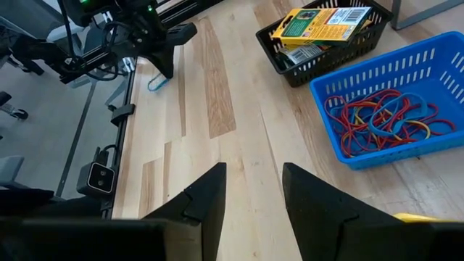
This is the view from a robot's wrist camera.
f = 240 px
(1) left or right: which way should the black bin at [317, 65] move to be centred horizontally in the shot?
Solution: left
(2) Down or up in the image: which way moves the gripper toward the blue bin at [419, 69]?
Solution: up
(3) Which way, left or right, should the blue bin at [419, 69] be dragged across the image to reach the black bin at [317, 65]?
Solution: left
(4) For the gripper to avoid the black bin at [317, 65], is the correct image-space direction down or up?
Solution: down
